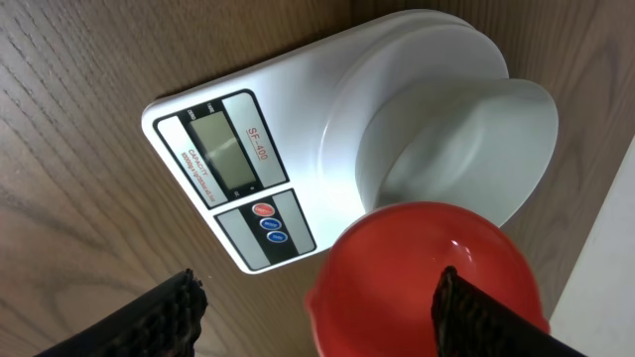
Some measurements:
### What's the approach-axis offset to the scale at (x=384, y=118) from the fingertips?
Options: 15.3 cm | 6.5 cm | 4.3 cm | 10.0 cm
10.0 cm

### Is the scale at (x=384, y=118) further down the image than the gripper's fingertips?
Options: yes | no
no

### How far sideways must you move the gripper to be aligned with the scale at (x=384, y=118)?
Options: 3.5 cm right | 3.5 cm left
3.5 cm right

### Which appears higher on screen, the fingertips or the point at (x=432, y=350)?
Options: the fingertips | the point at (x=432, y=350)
the fingertips

